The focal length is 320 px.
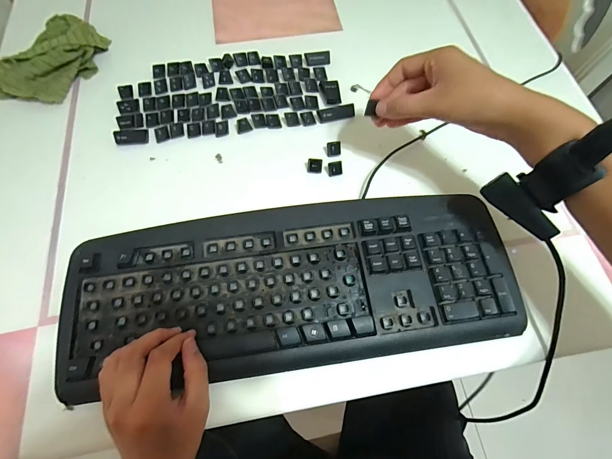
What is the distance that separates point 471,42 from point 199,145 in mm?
439

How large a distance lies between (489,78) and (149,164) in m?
0.374

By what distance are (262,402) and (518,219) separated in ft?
0.969

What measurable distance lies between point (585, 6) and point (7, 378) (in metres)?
0.931

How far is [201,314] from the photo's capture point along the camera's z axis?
310 millimetres

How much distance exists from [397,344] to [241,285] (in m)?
0.165

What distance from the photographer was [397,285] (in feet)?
1.062

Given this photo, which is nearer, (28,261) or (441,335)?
(441,335)

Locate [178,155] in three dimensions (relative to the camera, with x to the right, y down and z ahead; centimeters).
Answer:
(-16.2, -9.3, 40.1)

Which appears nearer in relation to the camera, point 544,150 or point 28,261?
point 544,150

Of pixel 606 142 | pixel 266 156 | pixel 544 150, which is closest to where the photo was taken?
pixel 606 142

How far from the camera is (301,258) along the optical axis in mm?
336

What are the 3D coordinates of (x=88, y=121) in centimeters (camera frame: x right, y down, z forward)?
(-28.2, -14.0, 41.0)

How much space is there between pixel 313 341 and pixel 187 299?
131 mm

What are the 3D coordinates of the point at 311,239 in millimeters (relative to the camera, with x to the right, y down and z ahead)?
(6, 10, 343)

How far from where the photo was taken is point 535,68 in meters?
0.481

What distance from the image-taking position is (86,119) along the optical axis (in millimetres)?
412

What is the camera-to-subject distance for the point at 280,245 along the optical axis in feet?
1.108

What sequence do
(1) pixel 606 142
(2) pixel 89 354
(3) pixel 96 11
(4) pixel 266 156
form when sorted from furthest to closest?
(3) pixel 96 11, (4) pixel 266 156, (2) pixel 89 354, (1) pixel 606 142

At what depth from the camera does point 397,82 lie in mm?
318

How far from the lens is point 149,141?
1.327 ft

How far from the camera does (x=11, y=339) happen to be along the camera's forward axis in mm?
313

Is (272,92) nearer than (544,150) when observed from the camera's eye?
No
